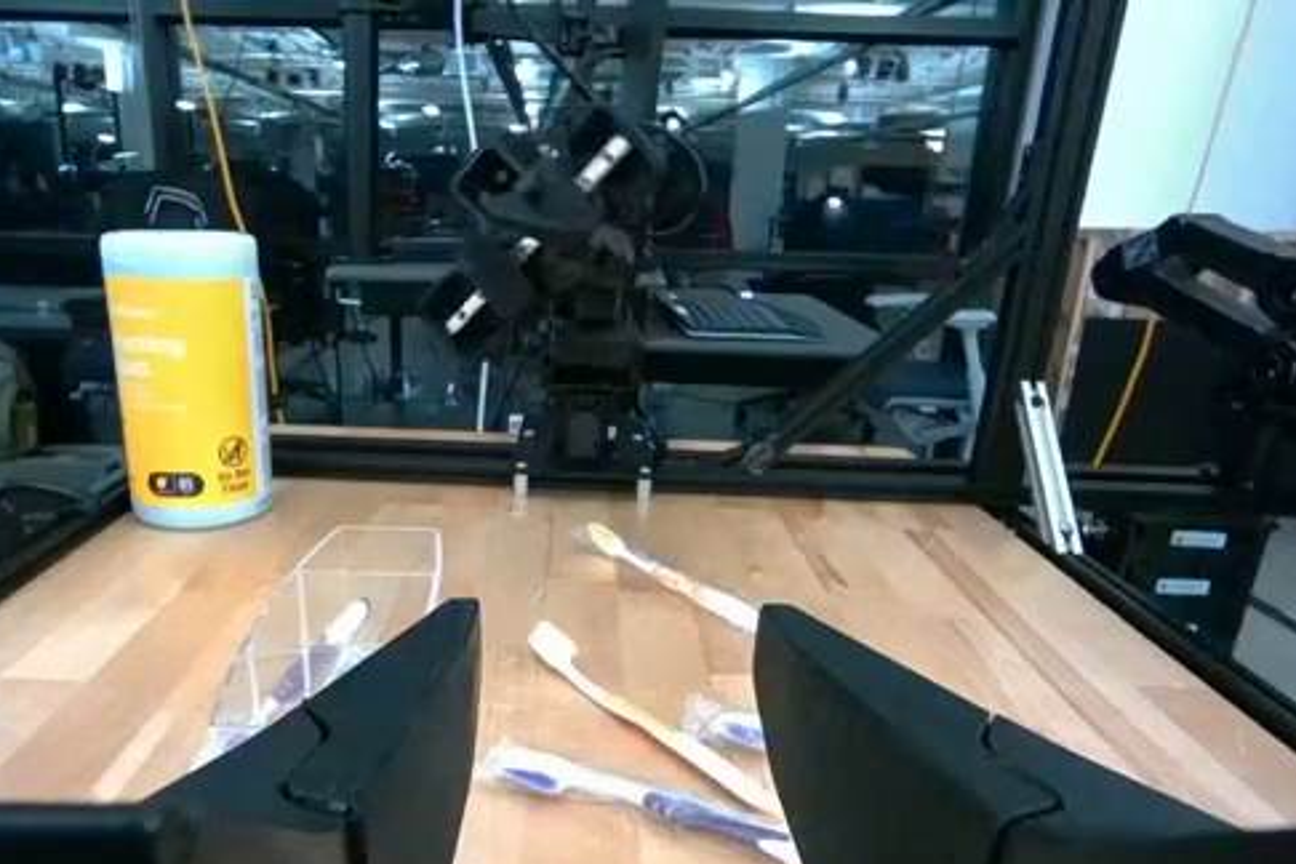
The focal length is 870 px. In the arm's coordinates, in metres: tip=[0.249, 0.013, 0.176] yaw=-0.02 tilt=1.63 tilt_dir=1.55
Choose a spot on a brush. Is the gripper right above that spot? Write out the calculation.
Brush: pixel (556, 649)
Where the gripper would land: below the image
Gap right in the image ≈ 0.009 m
Gap up in the image ≈ 0.351 m
Image right, in the arm's axes = (cos(yaw), sin(yaw)) = (cos(-0.02), sin(-0.02)) = (1.000, -0.020)
Image up, in the arm's axes = (-sin(yaw), cos(yaw)) = (0.020, 1.000)
Move = gap right × image right + gap up × image up = 0.009 × (1.000, -0.020) + 0.351 × (0.020, 1.000) = (0.016, 0.351) m
Goal = tip + move = (0.249, 0.013) + (0.016, 0.351) = (0.265, 0.364) m
Distance to move = √(0.016² + 0.351²) = 0.351 m
Lined up (within 0.02 m)? 0.351 ≥ 0.02, so no
